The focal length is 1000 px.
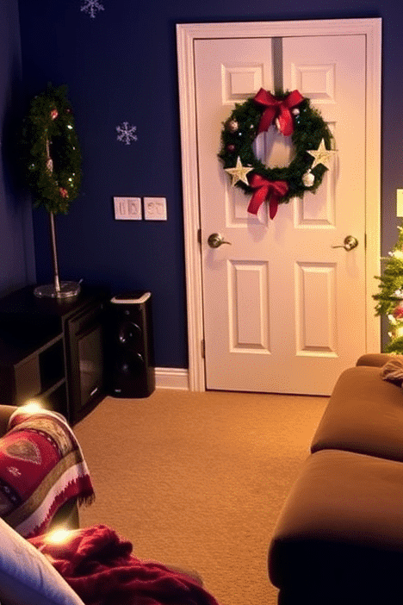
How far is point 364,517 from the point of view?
306cm

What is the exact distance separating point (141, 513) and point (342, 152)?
6.87 ft

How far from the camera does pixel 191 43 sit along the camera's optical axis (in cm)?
514

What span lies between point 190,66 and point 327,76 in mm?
726

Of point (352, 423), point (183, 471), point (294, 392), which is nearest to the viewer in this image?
point (352, 423)

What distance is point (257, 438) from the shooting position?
496 centimetres

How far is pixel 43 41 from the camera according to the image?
17.7ft

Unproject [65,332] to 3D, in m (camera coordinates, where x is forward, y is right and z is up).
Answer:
(5.02, -0.68, -0.14)

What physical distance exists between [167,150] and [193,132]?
18 centimetres

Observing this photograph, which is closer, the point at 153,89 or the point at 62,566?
the point at 62,566

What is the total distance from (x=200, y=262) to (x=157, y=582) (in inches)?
118

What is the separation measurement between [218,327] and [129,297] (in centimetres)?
51

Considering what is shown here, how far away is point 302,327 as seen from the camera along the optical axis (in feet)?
17.7

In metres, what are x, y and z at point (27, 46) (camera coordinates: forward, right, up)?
(5.43, -0.95, 1.40)

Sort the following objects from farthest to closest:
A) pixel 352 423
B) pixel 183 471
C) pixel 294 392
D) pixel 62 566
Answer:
pixel 294 392 > pixel 183 471 > pixel 352 423 > pixel 62 566

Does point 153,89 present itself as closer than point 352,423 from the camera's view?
No

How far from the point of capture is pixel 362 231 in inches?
203

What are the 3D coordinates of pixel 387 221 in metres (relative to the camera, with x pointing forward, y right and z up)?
(5.09, 0.96, 0.42)

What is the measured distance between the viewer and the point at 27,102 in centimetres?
552

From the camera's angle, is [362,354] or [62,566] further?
[362,354]

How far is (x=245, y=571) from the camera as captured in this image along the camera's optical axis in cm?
375

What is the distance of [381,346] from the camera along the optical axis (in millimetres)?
5304

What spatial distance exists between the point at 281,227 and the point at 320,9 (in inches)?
45.2
